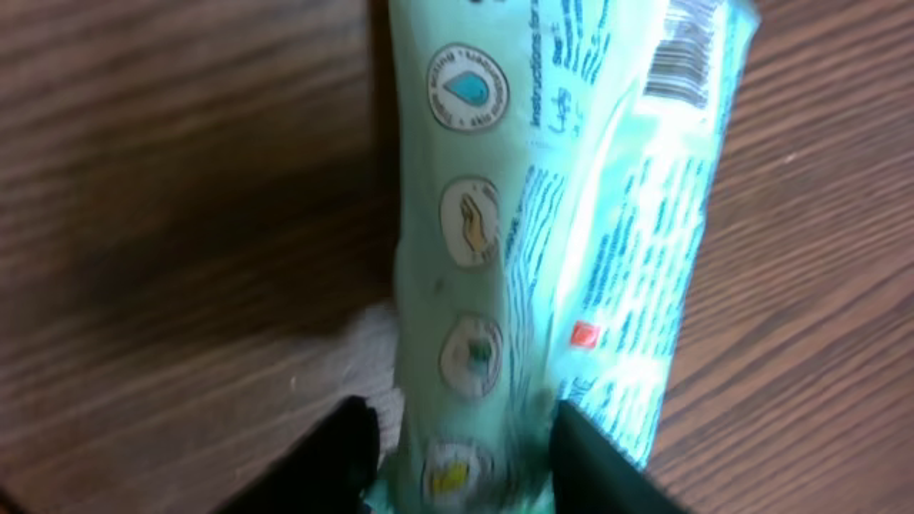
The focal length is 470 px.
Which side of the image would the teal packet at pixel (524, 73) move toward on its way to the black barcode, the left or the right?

right

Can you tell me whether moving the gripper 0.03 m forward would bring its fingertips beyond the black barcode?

yes

